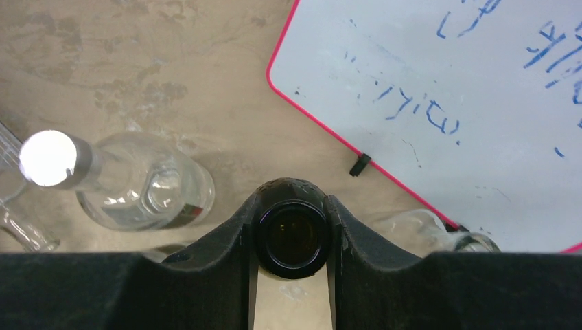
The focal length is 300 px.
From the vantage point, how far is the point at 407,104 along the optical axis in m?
0.338

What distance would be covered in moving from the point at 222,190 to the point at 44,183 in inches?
9.52

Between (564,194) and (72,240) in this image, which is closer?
(564,194)

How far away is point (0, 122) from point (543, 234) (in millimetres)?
685

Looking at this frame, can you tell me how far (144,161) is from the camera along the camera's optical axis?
0.799 ft

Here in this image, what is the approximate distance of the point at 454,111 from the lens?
1.042 feet

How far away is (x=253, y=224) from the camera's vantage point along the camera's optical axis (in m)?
0.113

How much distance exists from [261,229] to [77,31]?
1.607ft

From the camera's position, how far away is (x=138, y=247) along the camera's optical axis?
0.381 meters

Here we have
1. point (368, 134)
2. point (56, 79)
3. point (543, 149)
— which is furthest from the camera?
point (56, 79)

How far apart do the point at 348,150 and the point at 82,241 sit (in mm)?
370

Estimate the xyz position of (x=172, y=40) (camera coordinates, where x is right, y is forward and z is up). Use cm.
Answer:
(-18.2, 43.4, 18.9)

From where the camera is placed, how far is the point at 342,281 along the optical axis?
9.6 centimetres

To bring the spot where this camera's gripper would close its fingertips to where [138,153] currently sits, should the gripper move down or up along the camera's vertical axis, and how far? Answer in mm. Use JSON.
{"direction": "up", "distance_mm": 29}

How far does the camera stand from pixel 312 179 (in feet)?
1.350

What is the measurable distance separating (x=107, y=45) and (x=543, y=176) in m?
0.574

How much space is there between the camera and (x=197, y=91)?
0.423m

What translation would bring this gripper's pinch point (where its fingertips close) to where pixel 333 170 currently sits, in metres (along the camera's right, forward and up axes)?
(0.052, 0.266, 0.015)

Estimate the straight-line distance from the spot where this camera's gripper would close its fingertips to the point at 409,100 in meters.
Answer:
0.243

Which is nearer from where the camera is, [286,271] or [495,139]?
[286,271]

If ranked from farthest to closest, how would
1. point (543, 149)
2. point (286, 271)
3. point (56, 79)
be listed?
point (56, 79) > point (543, 149) > point (286, 271)

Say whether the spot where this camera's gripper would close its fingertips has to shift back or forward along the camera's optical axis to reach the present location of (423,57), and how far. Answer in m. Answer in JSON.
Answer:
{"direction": "forward", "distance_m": 0.157}

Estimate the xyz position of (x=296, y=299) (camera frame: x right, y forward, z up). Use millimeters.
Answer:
(-1, 383, -166)

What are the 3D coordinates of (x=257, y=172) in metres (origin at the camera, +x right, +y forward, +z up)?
(-0.053, 0.408, -0.004)

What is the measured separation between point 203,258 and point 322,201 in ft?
0.221

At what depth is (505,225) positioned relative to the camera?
0.350 meters

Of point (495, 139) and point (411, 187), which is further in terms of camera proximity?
point (411, 187)
